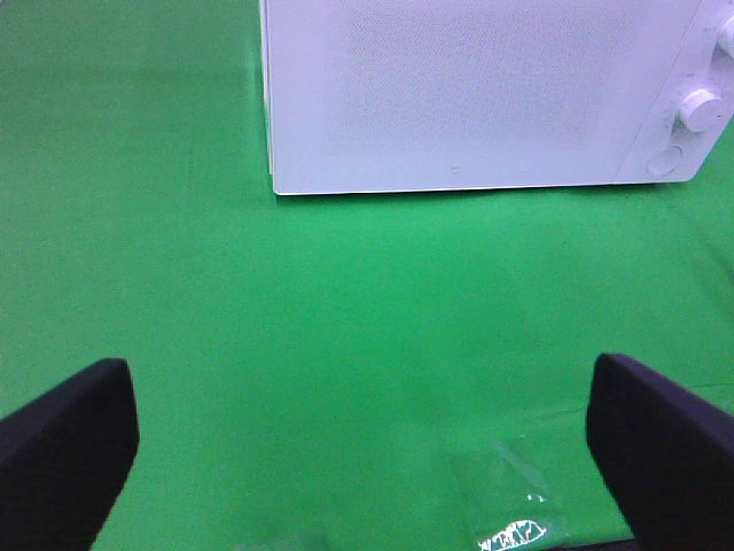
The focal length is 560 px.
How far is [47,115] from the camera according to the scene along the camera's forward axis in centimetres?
61.5

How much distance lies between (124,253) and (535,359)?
1.144 feet

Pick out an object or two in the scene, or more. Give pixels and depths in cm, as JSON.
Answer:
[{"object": "microwave", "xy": [482, 93], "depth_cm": 48.5}]

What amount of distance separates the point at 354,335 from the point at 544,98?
264 mm

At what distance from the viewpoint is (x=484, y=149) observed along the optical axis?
528mm

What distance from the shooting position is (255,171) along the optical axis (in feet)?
1.856

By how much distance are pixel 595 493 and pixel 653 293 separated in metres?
0.196

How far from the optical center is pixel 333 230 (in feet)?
1.694

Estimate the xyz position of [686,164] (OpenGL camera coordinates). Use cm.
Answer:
(32.2, 8.6, -57.3)

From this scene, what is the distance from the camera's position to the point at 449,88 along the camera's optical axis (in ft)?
1.563

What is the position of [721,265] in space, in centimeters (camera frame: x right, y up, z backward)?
(31.8, -1.4, -51.0)

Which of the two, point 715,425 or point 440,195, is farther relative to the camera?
point 440,195

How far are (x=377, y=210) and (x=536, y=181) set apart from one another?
0.537 feet

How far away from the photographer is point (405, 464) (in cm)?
37.1

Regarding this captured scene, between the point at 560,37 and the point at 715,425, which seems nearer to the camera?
the point at 715,425

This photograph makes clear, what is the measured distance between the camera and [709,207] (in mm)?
563

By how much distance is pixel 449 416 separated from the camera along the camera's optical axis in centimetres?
39.6

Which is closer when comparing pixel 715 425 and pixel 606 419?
pixel 715 425
